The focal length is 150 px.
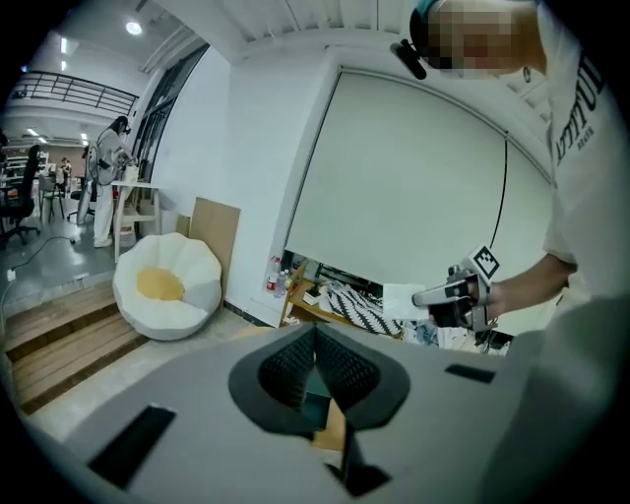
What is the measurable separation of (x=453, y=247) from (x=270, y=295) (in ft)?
5.280

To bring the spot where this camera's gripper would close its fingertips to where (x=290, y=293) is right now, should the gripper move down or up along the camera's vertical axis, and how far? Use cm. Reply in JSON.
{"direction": "down", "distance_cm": 18.3}

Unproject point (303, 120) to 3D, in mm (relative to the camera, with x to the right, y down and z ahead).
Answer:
(-87, -954, 871)

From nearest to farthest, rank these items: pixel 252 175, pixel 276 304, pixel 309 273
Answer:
pixel 252 175
pixel 276 304
pixel 309 273

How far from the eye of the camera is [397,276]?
3.727 feet

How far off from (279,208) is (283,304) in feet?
2.566

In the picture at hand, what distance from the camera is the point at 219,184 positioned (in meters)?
1.137

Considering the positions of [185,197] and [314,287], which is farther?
[185,197]

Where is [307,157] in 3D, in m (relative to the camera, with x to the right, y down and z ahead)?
(-0.065, -0.764, 1.091)

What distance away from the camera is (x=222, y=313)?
4.188 ft

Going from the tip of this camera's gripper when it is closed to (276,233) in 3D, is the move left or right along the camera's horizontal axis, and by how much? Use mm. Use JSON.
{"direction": "left", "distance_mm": 310}

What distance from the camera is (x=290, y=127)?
0.903 meters

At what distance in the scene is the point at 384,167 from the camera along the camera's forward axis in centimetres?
100.6

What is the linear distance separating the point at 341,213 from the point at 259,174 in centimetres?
70.5

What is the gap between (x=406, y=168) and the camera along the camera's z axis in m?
0.968

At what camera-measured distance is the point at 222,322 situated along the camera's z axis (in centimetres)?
118.5

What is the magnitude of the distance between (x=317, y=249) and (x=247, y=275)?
64.2 cm

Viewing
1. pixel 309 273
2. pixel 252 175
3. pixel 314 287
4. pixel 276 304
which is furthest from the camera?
pixel 309 273

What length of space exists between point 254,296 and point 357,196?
1214mm

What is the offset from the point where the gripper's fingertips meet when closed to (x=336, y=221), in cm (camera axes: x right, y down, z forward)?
(15.6, -29.2, 106.0)

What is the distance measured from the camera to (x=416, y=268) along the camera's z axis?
1087 millimetres

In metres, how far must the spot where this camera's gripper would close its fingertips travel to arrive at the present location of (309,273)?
1.789

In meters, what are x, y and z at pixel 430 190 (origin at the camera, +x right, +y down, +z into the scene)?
(0.905, -0.484, 0.952)

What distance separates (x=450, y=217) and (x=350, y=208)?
0.837 metres

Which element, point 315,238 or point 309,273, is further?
point 309,273

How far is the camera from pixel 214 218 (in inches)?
46.79
